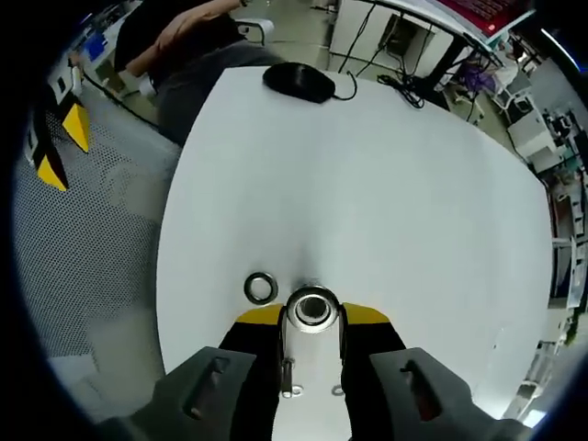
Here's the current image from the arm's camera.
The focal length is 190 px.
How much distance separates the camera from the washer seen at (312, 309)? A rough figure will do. ~0.12 meters.
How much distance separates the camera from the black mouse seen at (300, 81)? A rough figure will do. ~0.23 meters.
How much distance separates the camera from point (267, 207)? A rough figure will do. ~0.21 meters.
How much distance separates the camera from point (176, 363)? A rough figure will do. ~0.16 meters.
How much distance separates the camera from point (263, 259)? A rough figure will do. ~0.20 meters.
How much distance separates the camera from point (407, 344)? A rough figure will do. ~0.19 meters.
